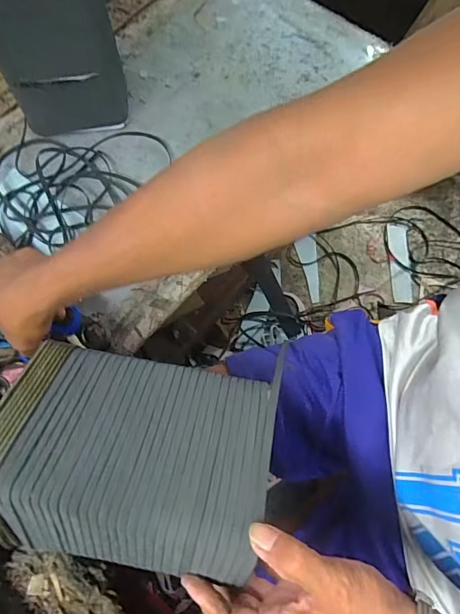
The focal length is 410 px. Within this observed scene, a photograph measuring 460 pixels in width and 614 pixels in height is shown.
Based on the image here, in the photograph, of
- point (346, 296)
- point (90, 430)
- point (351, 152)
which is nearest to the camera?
point (351, 152)

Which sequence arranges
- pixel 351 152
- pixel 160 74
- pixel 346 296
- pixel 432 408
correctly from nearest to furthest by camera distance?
pixel 351 152 → pixel 432 408 → pixel 160 74 → pixel 346 296

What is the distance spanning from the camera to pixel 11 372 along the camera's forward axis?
488 millimetres

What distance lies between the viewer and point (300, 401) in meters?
0.463

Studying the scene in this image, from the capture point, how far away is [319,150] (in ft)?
0.822

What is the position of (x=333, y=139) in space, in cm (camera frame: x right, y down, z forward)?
(6.0, -9.7, 24.5)

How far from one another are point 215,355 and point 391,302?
1.655 feet

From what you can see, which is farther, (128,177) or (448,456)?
(128,177)

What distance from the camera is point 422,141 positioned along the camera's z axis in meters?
0.219

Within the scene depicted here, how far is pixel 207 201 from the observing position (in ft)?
0.918

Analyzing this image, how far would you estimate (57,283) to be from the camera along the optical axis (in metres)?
0.344

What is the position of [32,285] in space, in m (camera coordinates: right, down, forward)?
(-0.172, -0.018, 0.351)

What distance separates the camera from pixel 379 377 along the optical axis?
1.528 ft

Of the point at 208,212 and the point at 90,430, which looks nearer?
the point at 208,212

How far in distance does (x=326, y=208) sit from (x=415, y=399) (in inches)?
9.15

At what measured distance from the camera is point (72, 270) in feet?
1.103

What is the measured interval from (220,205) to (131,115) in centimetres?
50.0

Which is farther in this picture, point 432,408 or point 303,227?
point 432,408

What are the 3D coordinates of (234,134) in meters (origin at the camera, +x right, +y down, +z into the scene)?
(0.003, -0.113, 0.275)

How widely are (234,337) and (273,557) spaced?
0.803m

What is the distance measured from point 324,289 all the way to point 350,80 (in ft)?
2.883

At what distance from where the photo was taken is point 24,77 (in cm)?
58.4

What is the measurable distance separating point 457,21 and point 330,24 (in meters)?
0.712
